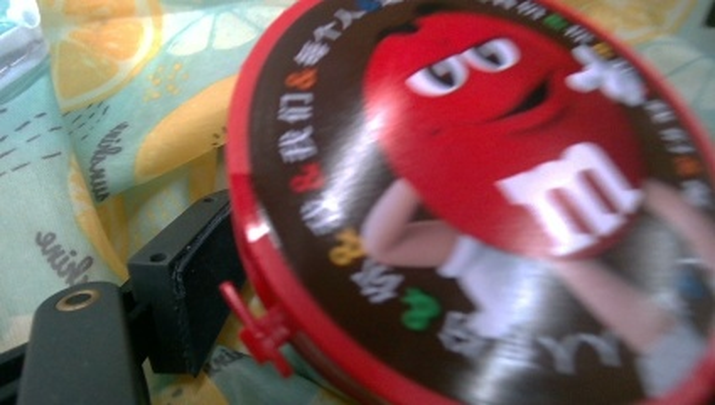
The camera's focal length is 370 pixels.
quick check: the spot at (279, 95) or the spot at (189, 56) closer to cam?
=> spot at (279, 95)
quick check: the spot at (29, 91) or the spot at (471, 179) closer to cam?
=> spot at (471, 179)
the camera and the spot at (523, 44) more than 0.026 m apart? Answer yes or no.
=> yes
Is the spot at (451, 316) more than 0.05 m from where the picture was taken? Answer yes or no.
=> no
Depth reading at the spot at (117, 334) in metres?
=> 0.040
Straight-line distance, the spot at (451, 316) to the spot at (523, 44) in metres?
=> 0.038
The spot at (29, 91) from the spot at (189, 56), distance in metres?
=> 0.034
